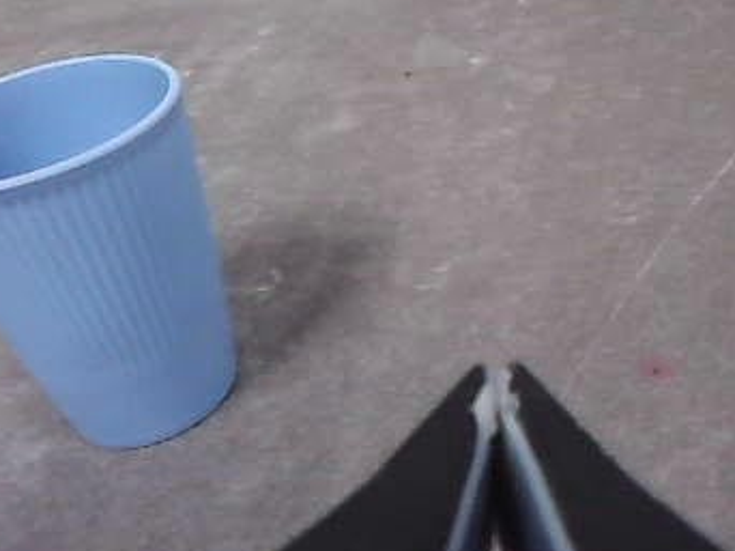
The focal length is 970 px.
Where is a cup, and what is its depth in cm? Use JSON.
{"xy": [48, 181], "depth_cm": 25.1}
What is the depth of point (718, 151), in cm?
40.4
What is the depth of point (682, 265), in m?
0.345
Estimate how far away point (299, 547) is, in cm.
8.4
